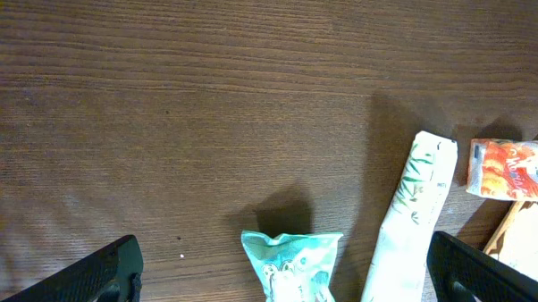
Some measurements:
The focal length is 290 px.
how should u move the fingers to reach the pale green pouch (side, height, depth)
A) 0.5 cm right, 10.7 cm up, 9.6 cm forward B) 0.5 cm right, 10.7 cm down, 9.6 cm forward
B
what depth is the orange packet at
A) 18.2 cm B) 25.7 cm C) 36.3 cm
B
lateral offset of the orange packet from the gripper fingers?
A) 20.6 cm right B) 20.6 cm left
A
